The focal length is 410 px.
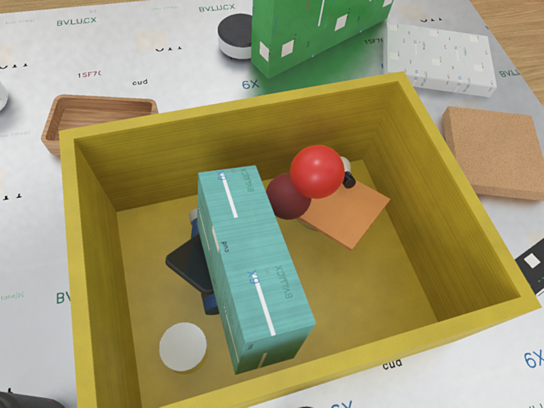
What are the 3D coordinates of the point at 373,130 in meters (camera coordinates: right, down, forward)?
(0.143, -0.103, 0.580)

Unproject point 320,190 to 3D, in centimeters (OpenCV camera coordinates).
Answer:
(5.2, -1.4, 44.4)

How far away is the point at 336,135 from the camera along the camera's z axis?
0.563 m

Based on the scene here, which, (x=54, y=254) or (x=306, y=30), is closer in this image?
(x=54, y=254)

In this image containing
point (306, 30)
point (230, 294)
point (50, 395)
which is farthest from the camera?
point (306, 30)

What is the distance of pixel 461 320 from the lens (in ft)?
1.192

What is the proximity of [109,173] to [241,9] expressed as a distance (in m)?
0.472

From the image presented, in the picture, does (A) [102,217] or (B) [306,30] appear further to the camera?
(B) [306,30]

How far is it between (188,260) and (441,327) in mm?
271

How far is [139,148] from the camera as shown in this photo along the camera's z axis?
470mm

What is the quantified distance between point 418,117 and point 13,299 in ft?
1.758

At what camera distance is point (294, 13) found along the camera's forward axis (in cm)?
62.8

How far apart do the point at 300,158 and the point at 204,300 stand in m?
0.204

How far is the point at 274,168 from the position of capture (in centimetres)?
59.3

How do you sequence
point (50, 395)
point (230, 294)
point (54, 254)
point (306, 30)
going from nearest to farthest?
point (230, 294) → point (50, 395) → point (54, 254) → point (306, 30)

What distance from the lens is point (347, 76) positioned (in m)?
0.730

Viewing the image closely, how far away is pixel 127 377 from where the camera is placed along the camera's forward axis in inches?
16.82

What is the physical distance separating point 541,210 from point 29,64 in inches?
33.59

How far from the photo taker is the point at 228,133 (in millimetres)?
492

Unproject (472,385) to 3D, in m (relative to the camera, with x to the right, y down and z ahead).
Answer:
(0.243, 0.220, 0.500)

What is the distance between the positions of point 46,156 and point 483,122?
680 mm

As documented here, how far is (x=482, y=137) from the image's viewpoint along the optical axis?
2.142ft
